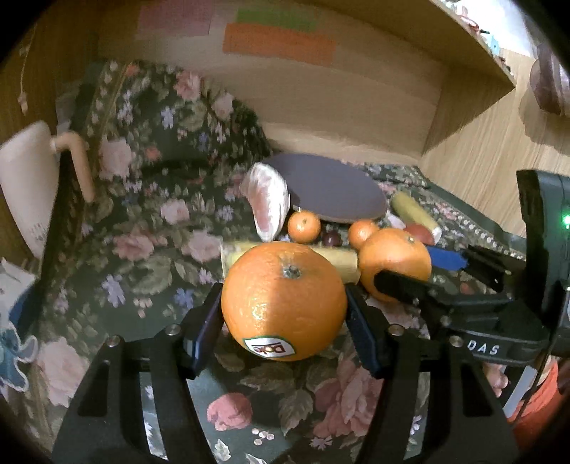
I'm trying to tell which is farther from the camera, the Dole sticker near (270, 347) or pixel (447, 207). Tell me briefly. Depth comparison of the Dole sticker near (270, 347) and pixel (447, 207): the farther is pixel (447, 207).
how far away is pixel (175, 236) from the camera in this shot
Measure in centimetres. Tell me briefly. The camera sees pixel (175, 236) at a depth of 19.4 cm.
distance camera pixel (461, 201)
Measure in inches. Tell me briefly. Pixel (461, 201) appears at a camera distance of 14.6 in.
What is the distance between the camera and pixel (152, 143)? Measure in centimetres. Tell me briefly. In camera coordinates, pixel (152, 143) has a depth of 22.6 cm.
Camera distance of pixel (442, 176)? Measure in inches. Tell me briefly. The distance between the lens and pixel (442, 176) is 16.5 in.
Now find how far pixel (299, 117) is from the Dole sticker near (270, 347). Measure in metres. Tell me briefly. The direct distance between the Dole sticker near (270, 347) and pixel (299, 117) works out to 0.406 m.
